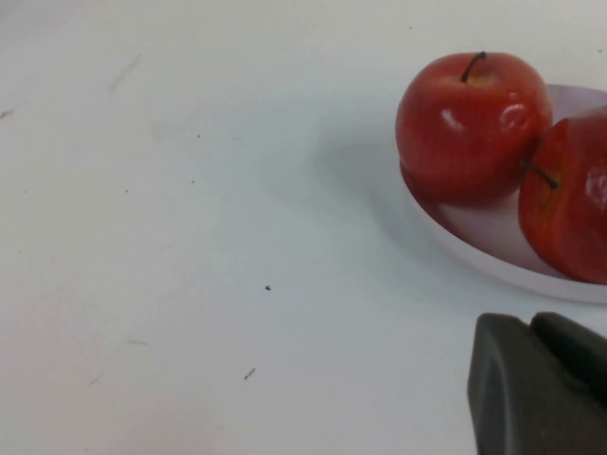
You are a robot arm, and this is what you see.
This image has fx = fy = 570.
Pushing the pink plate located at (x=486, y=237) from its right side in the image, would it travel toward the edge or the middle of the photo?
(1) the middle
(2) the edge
1
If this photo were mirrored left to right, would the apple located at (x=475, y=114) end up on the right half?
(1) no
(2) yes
1
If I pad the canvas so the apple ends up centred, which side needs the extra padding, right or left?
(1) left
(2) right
2
